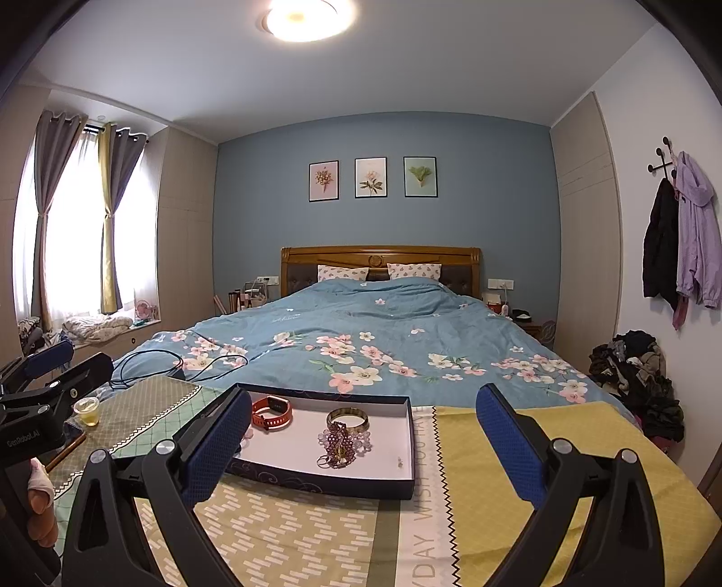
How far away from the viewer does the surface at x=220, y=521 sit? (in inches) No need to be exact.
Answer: The depth is 7 inches.
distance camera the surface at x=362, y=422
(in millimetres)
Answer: It's 374 millimetres away.
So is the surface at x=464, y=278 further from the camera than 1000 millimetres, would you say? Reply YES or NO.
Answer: YES
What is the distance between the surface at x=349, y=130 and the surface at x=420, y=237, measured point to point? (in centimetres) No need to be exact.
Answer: It comes to 128 centimetres.
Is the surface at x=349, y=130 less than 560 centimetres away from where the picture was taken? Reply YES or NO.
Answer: YES
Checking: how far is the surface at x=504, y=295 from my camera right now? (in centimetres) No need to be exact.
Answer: That's 228 centimetres.
